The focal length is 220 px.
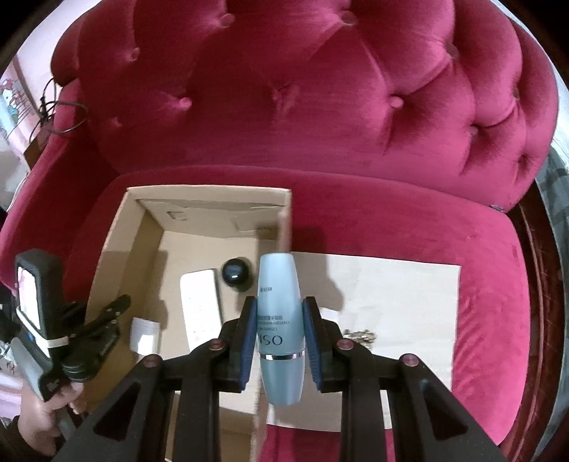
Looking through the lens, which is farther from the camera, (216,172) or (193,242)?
(216,172)

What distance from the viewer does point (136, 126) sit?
1.081 feet

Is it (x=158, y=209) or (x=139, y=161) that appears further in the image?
(x=139, y=161)

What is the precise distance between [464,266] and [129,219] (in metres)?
0.514

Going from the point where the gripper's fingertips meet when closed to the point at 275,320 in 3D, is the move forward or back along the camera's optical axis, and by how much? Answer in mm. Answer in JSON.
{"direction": "back", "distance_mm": 27}

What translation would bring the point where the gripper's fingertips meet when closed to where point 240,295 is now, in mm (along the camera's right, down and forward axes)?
(-52, 29, 152)

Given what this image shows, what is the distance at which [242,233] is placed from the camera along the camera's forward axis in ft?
0.989

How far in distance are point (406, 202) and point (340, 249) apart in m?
0.160

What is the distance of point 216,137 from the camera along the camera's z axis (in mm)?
348

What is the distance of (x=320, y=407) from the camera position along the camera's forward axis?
8.47 inches

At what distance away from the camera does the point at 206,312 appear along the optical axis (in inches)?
9.94

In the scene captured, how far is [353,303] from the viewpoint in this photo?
0.268m

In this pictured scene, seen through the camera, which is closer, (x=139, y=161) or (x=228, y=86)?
(x=228, y=86)

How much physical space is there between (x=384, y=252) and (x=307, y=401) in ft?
0.756

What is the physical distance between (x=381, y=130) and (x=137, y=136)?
0.470 meters

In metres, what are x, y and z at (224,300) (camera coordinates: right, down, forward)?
(-0.073, 0.073, 0.279)

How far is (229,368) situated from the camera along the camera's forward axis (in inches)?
2.57

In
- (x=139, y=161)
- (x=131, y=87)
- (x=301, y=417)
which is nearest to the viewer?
(x=301, y=417)

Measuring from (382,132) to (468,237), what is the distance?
0.247 metres

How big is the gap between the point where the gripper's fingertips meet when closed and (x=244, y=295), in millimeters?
162

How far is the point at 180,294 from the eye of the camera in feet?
0.937

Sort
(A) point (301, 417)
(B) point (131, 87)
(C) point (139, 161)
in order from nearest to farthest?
1. (A) point (301, 417)
2. (B) point (131, 87)
3. (C) point (139, 161)

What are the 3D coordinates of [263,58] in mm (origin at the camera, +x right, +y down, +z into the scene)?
(-23, -264, 224)

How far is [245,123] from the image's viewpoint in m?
0.317

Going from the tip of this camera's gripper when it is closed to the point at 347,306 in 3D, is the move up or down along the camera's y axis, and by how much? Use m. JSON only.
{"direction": "down", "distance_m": 0.043}

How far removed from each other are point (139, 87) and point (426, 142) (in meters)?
0.521

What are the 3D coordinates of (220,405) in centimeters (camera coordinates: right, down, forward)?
(-7.6, 20.6, 22.0)
